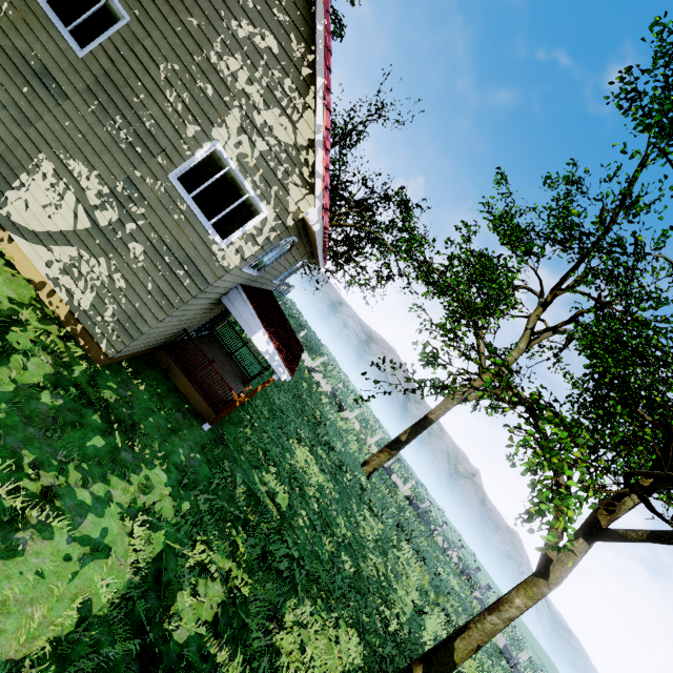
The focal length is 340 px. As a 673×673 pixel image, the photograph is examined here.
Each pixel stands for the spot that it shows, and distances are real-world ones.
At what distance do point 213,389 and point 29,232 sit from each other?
6.50 m

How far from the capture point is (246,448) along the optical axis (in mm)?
11844

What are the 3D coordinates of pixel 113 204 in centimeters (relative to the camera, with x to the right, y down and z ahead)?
(-512, -302, 771)

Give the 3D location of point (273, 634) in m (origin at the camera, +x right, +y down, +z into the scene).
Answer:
(-1.42, 6.79, 7.66)

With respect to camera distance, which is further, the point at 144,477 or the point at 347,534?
the point at 347,534

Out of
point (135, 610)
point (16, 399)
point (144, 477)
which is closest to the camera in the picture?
point (135, 610)

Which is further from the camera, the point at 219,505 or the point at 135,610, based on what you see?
the point at 219,505

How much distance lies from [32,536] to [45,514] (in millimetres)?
405

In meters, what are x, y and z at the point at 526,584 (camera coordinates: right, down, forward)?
(5.90, 7.69, 10.45)

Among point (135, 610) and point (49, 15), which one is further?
point (49, 15)

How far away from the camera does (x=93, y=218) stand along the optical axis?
7719mm

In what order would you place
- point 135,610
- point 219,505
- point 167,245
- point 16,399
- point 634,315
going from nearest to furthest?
1. point 135,610
2. point 16,399
3. point 167,245
4. point 219,505
5. point 634,315

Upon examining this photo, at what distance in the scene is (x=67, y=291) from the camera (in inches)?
310

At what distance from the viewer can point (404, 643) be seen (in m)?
13.1

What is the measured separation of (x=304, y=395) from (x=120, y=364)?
1696 cm

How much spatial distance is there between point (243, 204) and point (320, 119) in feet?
8.29

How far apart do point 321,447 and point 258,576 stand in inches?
473

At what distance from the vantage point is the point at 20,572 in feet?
14.6

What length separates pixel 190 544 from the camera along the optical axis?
23.6ft

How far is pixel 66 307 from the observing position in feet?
26.0

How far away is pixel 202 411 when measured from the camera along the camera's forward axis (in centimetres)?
1079

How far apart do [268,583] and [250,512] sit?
1995 mm

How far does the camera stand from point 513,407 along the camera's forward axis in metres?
9.45
